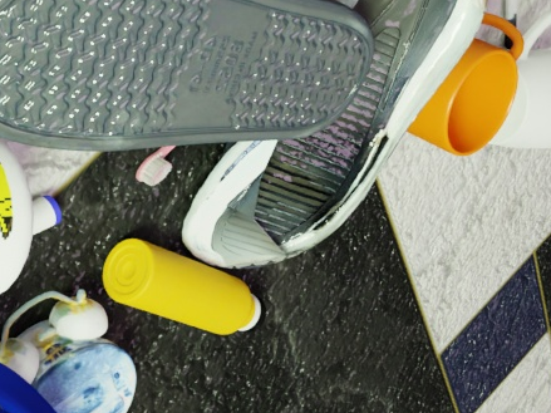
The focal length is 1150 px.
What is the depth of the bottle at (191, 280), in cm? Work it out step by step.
Edge pixels: (103, 263), (259, 318)
Physical size ≈ 11.5 cm
Size in the image = √((259 − 103)² + (318 − 263)²) = 165 px
Depth = focal length × physical size / size in the image = 1150 × 11.5 / 165 = 80.2 cm
